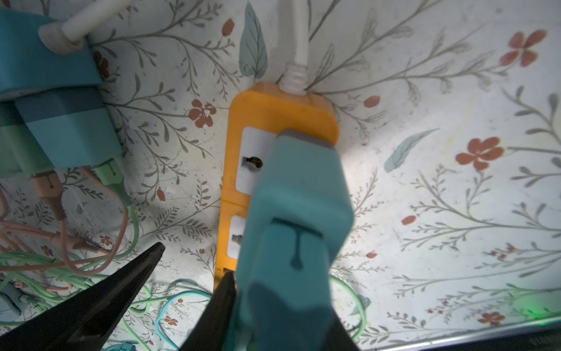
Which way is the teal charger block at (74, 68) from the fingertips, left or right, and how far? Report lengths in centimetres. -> 11.5 centimetres to the left, more or less.
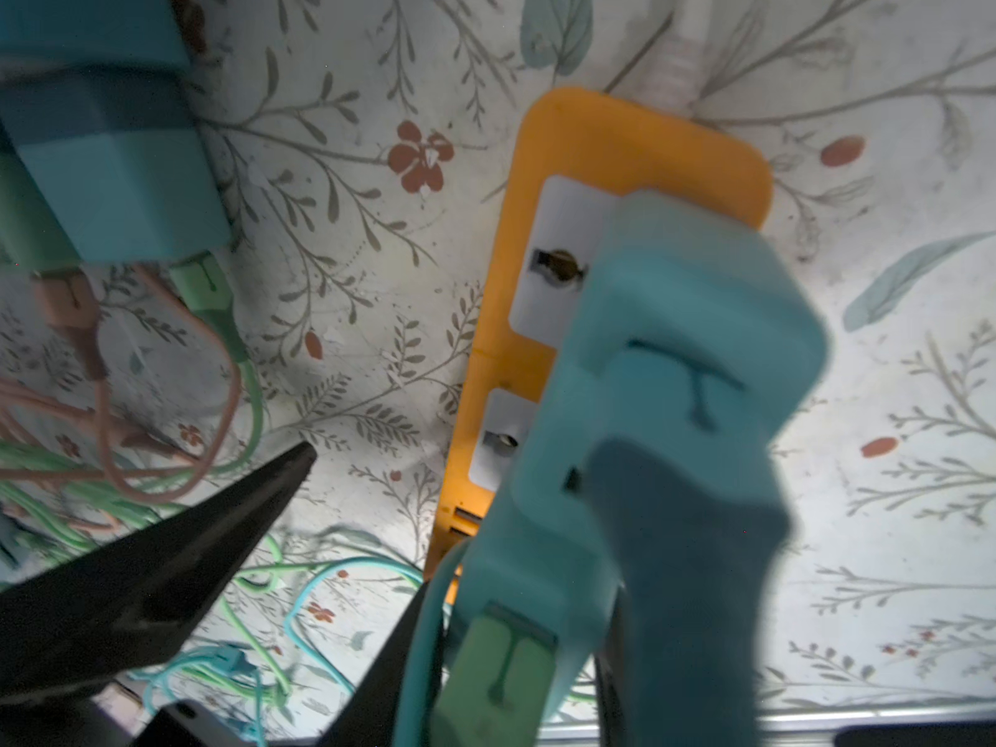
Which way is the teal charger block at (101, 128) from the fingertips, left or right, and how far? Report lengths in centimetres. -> 11.2 centimetres to the left, more or less.
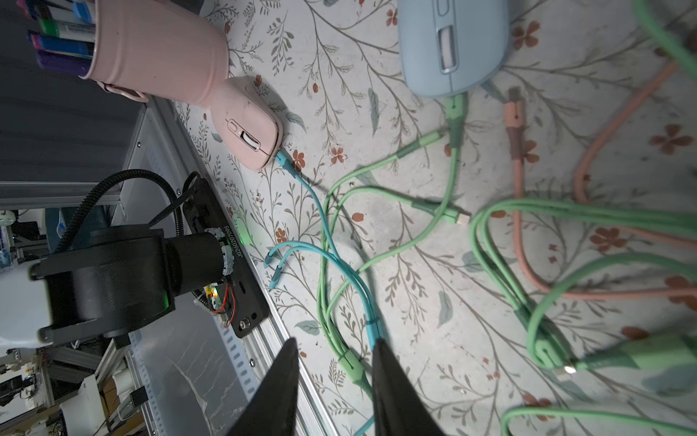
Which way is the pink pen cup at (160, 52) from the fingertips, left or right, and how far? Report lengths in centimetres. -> 17.2 centimetres to the left, more or less.
